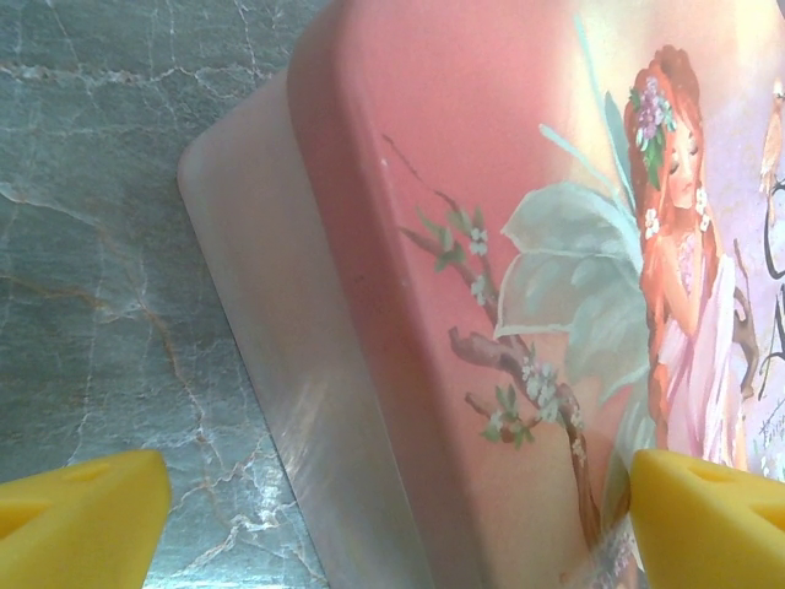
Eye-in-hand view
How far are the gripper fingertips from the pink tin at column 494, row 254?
Close to 5.1cm.
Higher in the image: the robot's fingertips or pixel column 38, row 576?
In the image, the robot's fingertips appear higher than pixel column 38, row 576.
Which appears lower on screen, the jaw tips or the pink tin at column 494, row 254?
In the shot, the jaw tips appear lower than the pink tin at column 494, row 254.
